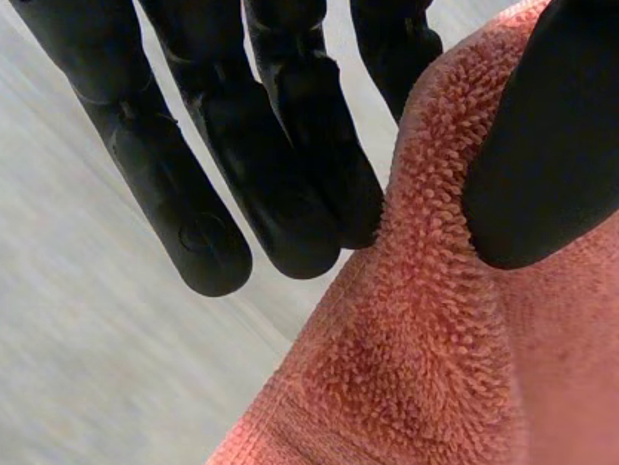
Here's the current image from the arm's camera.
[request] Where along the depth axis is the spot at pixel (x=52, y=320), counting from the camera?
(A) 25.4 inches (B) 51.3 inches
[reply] (A) 25.4 inches
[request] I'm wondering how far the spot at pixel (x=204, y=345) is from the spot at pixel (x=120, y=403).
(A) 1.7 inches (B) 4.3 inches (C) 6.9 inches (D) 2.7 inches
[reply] (B) 4.3 inches
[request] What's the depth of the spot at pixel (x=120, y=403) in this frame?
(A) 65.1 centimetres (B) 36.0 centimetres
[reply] (A) 65.1 centimetres
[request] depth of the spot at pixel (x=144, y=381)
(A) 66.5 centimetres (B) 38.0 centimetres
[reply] (A) 66.5 centimetres
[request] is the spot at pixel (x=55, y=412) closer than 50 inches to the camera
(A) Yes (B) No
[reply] (A) Yes
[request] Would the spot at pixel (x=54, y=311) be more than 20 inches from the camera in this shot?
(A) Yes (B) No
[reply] (A) Yes
